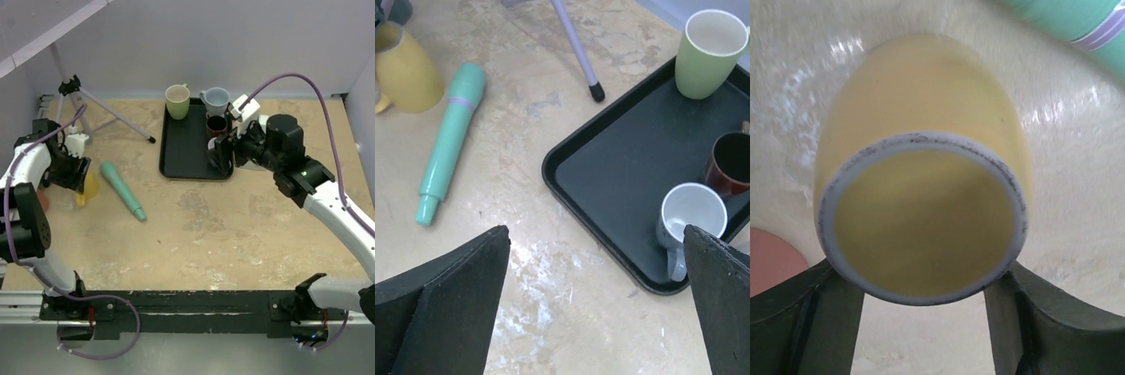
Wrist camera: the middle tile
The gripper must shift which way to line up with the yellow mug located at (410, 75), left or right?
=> The yellow mug located at (410, 75)? left.
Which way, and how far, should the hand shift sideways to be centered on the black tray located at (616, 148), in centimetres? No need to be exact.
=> Just about 3 centimetres to the right.
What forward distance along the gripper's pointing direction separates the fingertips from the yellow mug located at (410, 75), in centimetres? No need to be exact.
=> 33 centimetres or so.
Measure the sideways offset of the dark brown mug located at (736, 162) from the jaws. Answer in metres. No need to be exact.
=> My estimate is 0.17 metres to the right.
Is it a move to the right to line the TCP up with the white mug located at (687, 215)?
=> yes
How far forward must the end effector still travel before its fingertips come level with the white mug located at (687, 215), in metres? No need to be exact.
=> The white mug located at (687, 215): 0.18 metres.
